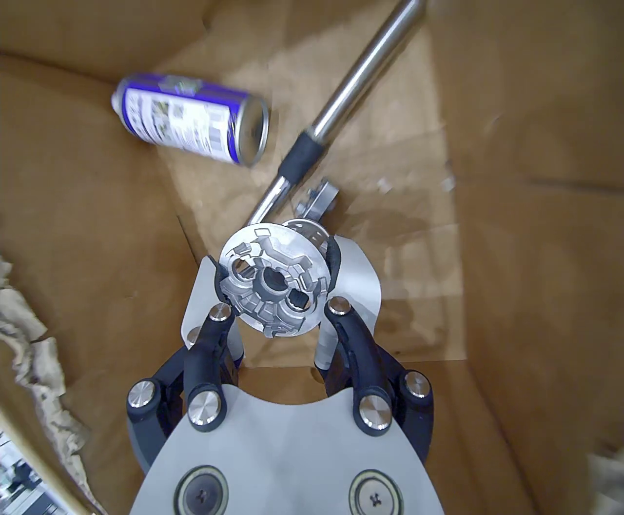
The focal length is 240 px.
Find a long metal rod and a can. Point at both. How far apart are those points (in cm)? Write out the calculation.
Long metal rod: at (356, 83), depth ≈ 13.7 cm
Can: at (193, 115), depth ≈ 13.8 cm
Difference in the image plane ≈ 10.1 cm
Depth difference = 13.8 - 13.7 = 0.1 cm
Distance = √(difference in the image plane² + depth difference²) = √(10.1² + 0.1²) = 10.1 cm
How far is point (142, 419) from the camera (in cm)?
6.3
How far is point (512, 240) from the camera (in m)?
0.095
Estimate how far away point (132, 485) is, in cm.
13.5
